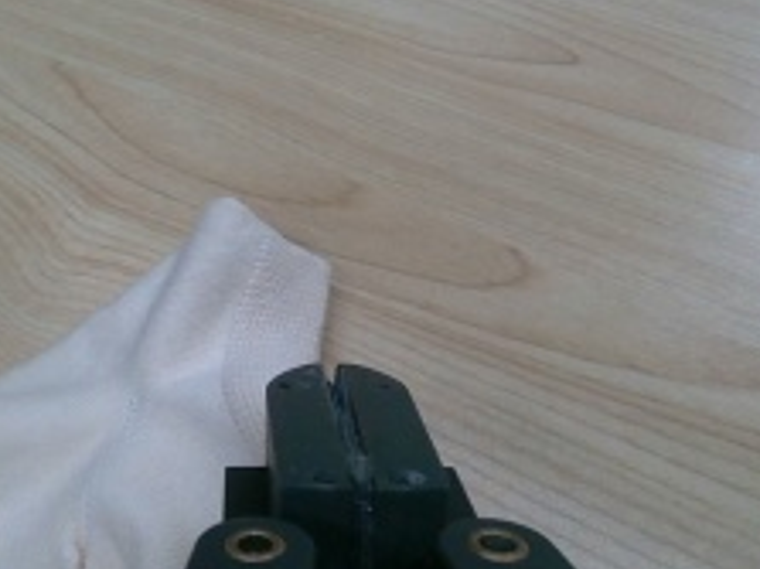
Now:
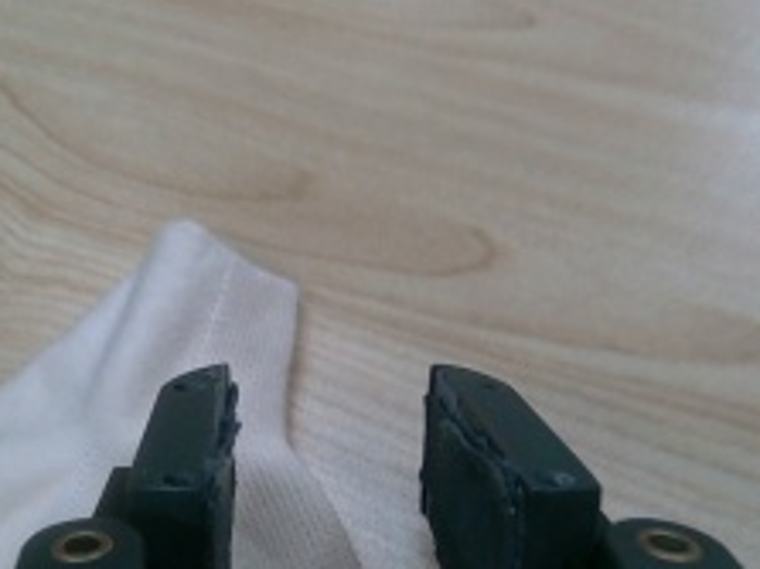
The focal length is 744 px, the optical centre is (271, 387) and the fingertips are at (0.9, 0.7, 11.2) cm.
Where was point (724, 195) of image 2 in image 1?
[745, 235]
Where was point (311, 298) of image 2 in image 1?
[352, 298]
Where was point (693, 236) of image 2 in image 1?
[714, 271]
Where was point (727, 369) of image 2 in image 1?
[738, 395]
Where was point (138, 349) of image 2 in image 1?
[182, 307]
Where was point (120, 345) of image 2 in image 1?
[165, 305]
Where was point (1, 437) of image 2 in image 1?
[52, 391]
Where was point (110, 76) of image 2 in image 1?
[173, 78]
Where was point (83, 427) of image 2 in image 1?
[128, 378]
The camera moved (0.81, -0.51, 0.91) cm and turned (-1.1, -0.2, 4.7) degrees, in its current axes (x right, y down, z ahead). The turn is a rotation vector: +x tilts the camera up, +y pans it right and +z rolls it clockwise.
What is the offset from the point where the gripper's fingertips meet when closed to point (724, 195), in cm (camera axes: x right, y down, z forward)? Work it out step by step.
Match in image 1: (745, 235)
Lens distortion: small
With the camera's turn undone = (745, 235) rotated by (1.1, 0.2, -4.7) degrees = (736, 181)
Parallax in y = 181 - 195 = -14 px
Pixels from centre = 181 - 387 = -206 px
Depth = (focal length * move down - pixels from centre * move ahead) / parallax = (744 * (-0.51) - (-206) * 0.91) / (-14) = (-379.44 - (-187.46)) / (-14) = -191.98 / (-14) = 13.7 cm
Right of the camera = (x - centre x) * depth / focal length = (724 - 271) * 13.7 / 744 = 8.3 cm
Down from the camera = (y - centre y) * depth / focal length = (195 - 387) * 13.7 / 744 = -3.5 cm
Offset = (right, down, depth) - fingertips = (8.3, -3.5, 13.7) - (0.9, 0.7, 11.2) = (7.4, -4.2, 2.5) cm
Between the fingers? no
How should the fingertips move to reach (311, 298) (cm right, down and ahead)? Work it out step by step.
Match in image 1: (352, 298)
Lens distortion: small
With the camera's turn undone = (352, 298) rotated by (1.1, 0.2, -4.7) degrees = (347, 277)
Parallax in x = 347 - 311 = 36 px
Pixels from centre = 347 - 271 = 76 px
Depth = (focal length * move right - pixels from centre * move ahead) / parallax = (744 * 0.81 - 76 * 0.91) / 36 = (602.64 - 69.16) / 36 = 533.48 / 36 = 14.8 cm
Right of the camera = (x - centre x) * depth / focal length = (311 - 271) * 14.8 / 744 = 0.8 cm
Down from the camera = (y - centre y) * depth / focal length = (298 - 387) * 14.8 / 744 = -1.8 cm
Offset = (right, down, depth) - fingertips = (0.8, -1.8, 14.8) - (0.9, 0.7, 11.2) = (-0.1, -2.5, 3.6) cm
Between the fingers? no
